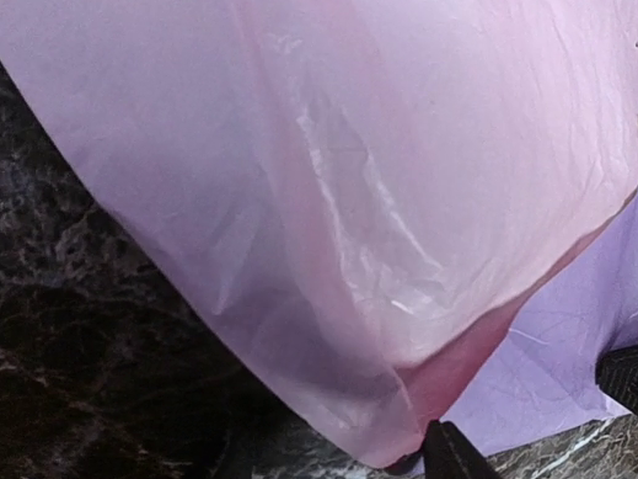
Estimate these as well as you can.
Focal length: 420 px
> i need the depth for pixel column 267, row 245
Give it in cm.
approximately 9.2cm
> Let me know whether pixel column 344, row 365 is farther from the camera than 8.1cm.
yes
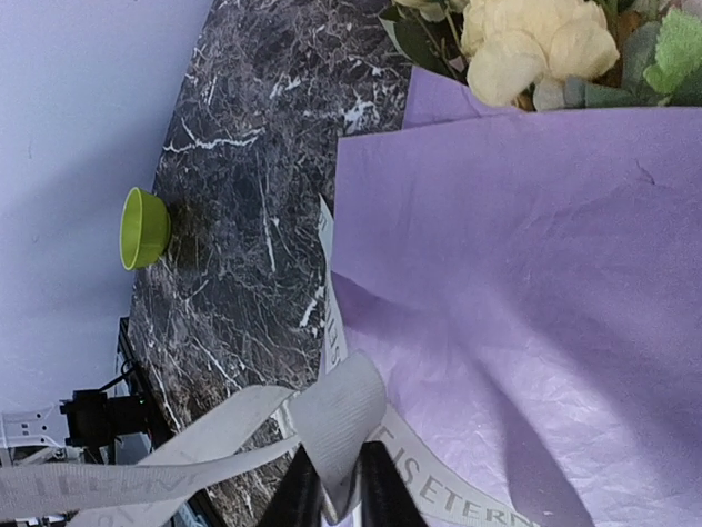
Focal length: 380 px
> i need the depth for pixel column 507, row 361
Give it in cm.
approximately 13.7cm
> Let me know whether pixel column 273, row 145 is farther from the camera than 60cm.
no
